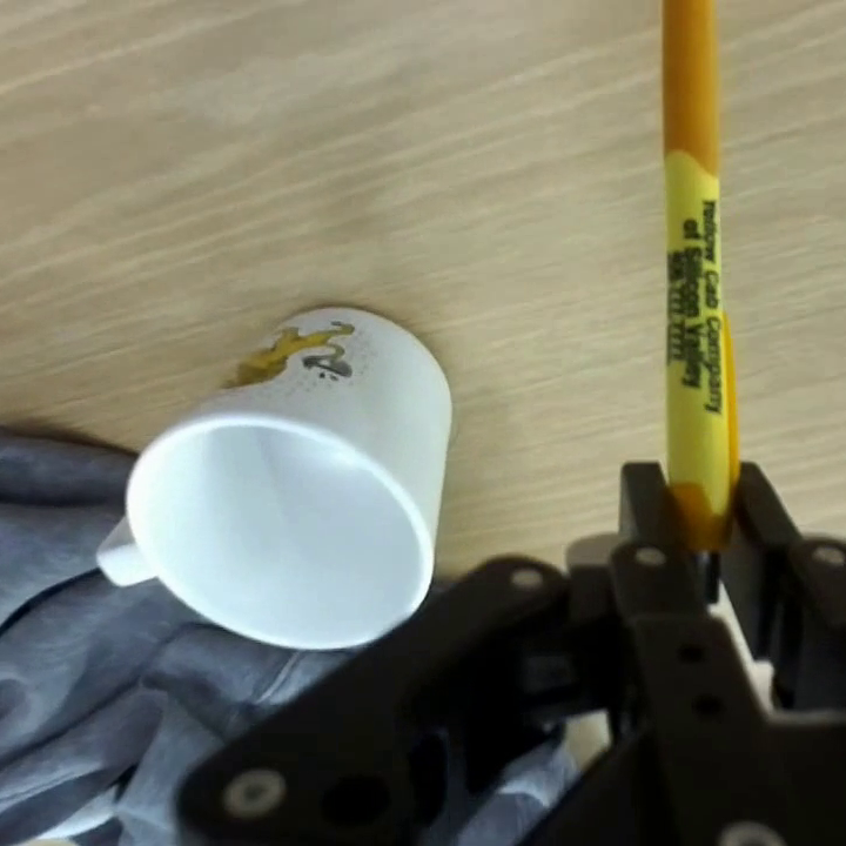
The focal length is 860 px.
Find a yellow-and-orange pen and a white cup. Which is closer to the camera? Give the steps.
Yellow-and-orange pen: at (698, 338), depth ≈ 15.2 cm
White cup: at (281, 521), depth ≈ 31.0 cm
Depths: 15.2 < 31.0
Closer: yellow-and-orange pen
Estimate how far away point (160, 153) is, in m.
0.285
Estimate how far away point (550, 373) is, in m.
0.315
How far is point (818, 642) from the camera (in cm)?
11.1
